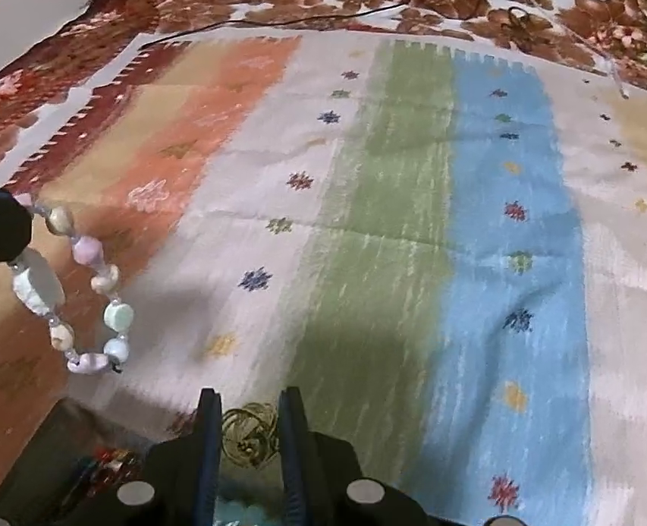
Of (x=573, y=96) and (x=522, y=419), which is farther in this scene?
(x=573, y=96)

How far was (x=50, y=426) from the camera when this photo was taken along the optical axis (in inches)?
7.49

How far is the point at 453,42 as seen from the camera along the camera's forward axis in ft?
2.069

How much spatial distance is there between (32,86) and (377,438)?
745 millimetres

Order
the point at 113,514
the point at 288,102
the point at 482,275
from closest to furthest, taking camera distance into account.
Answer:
the point at 113,514 → the point at 482,275 → the point at 288,102

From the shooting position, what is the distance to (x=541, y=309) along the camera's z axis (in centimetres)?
30.6

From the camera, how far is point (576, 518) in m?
0.204

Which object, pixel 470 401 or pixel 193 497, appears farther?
pixel 470 401

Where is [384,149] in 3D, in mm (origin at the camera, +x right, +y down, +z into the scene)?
(61, -111, 444)

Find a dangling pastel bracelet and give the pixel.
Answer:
(77,294)

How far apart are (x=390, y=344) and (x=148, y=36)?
71.4 cm

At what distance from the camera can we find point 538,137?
1.505 ft

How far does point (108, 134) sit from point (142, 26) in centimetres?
39.4

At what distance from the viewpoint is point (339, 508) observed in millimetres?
77

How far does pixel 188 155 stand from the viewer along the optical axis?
44.7cm

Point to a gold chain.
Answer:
(250, 431)

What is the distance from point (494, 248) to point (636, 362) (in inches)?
5.60

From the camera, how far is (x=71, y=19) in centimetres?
85.6

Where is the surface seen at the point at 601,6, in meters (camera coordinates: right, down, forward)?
(0.557, -0.495, 0.684)
